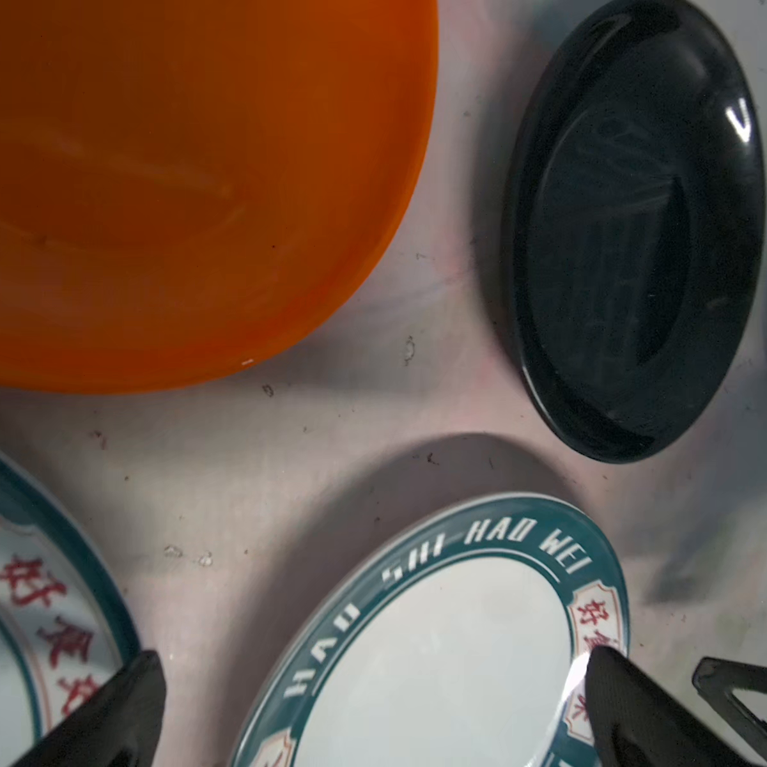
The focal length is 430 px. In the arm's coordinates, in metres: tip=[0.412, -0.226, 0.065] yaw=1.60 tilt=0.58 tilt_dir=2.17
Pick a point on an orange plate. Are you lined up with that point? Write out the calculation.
Orange plate: at (88, 195)
Spot straight below the gripper: (306, 561)
Gap right in the picture ≈ -0.047 m
Gap up in the picture ≈ 0.093 m
Picture right, in the arm's axes = (cos(yaw), sin(yaw)) = (cos(1.60), sin(1.60)) = (-0.029, 1.000)
Picture up, in the arm's axes = (-sin(yaw), cos(yaw)) = (-1.000, -0.029)
Move = gap right × picture right + gap up × picture up = -0.047 × (-0.029, 1.000) + 0.093 × (-1.000, -0.029) = (-0.092, -0.050) m
New position = tip + move = (0.412, -0.226) + (-0.092, -0.050) = (0.320, -0.276) m
Distance to move = √((-0.092)² + (-0.050)²) = 0.105 m
Lined up (within 0.02 m)? 0.105 ≥ 0.02, so no
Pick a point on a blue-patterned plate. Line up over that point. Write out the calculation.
Blue-patterned plate: at (434, 666)
Spot straight below the gripper: (306, 561)
Gap right in the picture ≈ 0.047 m
Gap up in the picture ≈ -0.049 m
Picture right, in the arm's axes = (cos(yaw), sin(yaw)) = (cos(1.60), sin(1.60)) = (-0.029, 1.000)
Picture up, in the arm's axes = (-sin(yaw), cos(yaw)) = (-1.000, -0.029)
Move = gap right × picture right + gap up × picture up = 0.047 × (-0.029, 1.000) + (-0.049) × (-1.000, -0.029) = (0.048, 0.048) m
New position = tip + move = (0.412, -0.226) + (0.048, 0.048) = (0.460, -0.178) m
Distance to move = √(0.048² + 0.048²) = 0.068 m
Lined up before the move (within 0.02 m)? 0.068 ≥ 0.02, so no
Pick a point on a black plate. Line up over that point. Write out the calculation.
Black plate: at (634, 211)
Spot straight below the gripper: (306, 561)
Gap right in the picture ≈ 0.130 m
Gap up in the picture ≈ 0.108 m
Picture right, in the arm's axes = (cos(yaw), sin(yaw)) = (cos(1.60), sin(1.60)) = (-0.029, 1.000)
Picture up, in the arm's axes = (-sin(yaw), cos(yaw)) = (-1.000, -0.029)
Move = gap right × picture right + gap up × picture up = 0.130 × (-0.029, 1.000) + 0.108 × (-1.000, -0.029) = (-0.112, 0.127) m
New position = tip + move = (0.412, -0.226) + (-0.112, 0.127) = (0.300, -0.099) m
Distance to move = √((-0.112)² + 0.127²) = 0.169 m
Lined up before the move (within 0.02 m)? 0.169 ≥ 0.02, so no
